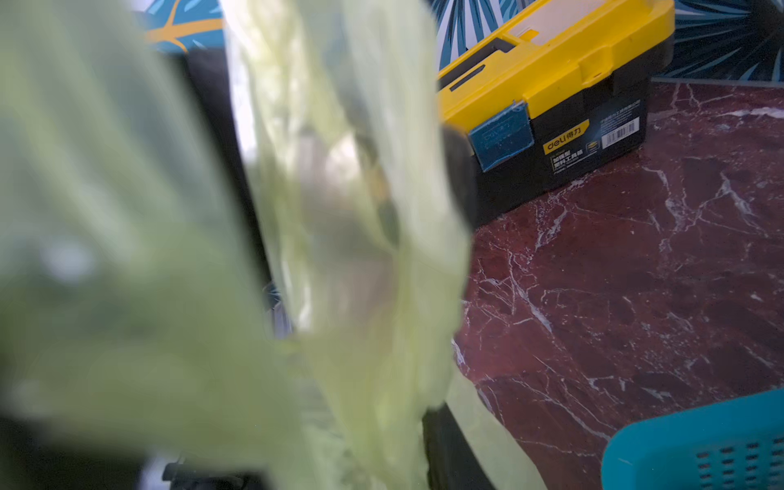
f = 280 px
Operator: Tell me the sideways offset of the teal basket near (657,456) relative to the end effector. In centimeters, please. Positive means left.
Robot: -14.6
Operator: Estimate the distance between the camera and the teal basket near (657,456). In centimeters, please.
Robot: 14.8
Operator: Along the gripper frame's vertical axis, how far is the teal basket near (657,456) from where the gripper points in centimeters? Use signs: + is up.
Robot: -7.5
